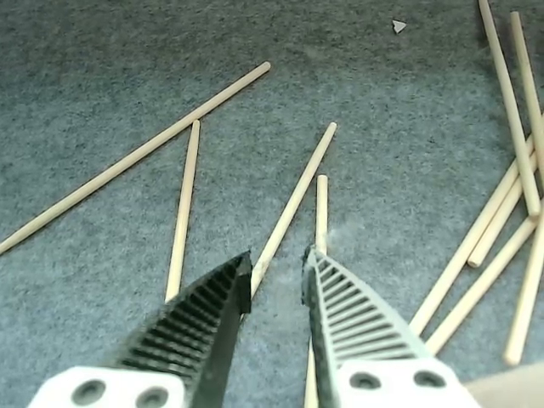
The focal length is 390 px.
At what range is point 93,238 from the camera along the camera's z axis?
18.8 cm

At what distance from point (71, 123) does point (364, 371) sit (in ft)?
0.659

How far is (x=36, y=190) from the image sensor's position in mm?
195

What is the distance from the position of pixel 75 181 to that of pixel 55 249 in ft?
0.119

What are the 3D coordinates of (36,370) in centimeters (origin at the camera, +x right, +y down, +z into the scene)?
(-9.3, 7.0, 15.8)

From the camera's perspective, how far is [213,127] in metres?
0.220

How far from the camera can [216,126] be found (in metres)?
0.221

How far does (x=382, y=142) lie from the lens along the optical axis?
222 millimetres

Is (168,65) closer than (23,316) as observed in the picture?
No

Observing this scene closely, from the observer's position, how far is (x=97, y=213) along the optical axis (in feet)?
0.637

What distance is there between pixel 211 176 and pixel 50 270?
88 mm

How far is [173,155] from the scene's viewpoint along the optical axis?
0.696 feet

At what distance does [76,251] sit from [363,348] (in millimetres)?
146

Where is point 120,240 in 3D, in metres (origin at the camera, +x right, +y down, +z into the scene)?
(-0.071, 0.020, 0.189)

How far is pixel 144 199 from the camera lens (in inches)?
7.87

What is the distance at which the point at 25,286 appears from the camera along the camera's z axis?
175 millimetres

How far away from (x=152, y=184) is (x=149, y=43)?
10.2 cm

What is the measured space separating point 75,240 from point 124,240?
2.3 cm

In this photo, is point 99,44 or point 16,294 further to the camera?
point 99,44

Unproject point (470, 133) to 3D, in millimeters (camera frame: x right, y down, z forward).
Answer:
(120, -39, 227)
